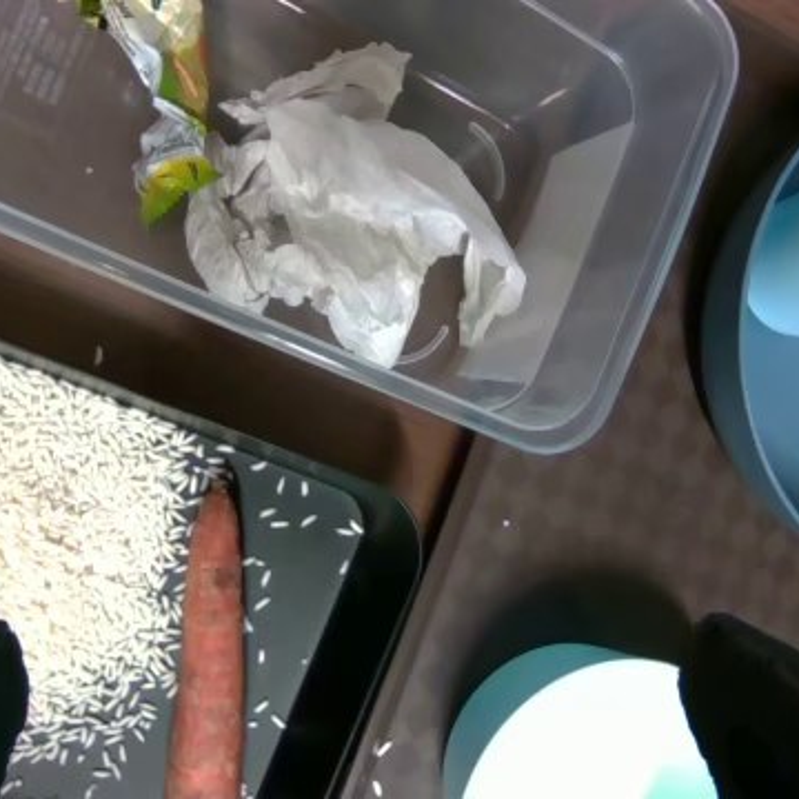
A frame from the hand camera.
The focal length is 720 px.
Question: To move toward the paper at 345,203, should the gripper go up or down in the image?
Answer: Up

Question: What should the robot do to move the paper at 345,203 to where the carrot at 205,746 is? Give the distances along the camera's left/right, up/down and forward/back. A rough figure will do.
Answer: Left 0.05 meters, then down 0.18 meters, then forward 0.03 meters

Question: Tell me whether the black tray at 329,622 needs to go down or up in the image to reach the paper at 345,203.
Answer: Up

